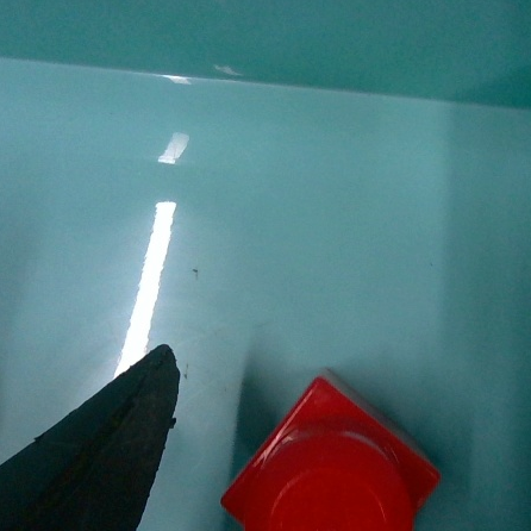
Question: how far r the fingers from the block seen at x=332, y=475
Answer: Approx. 3.1 cm.

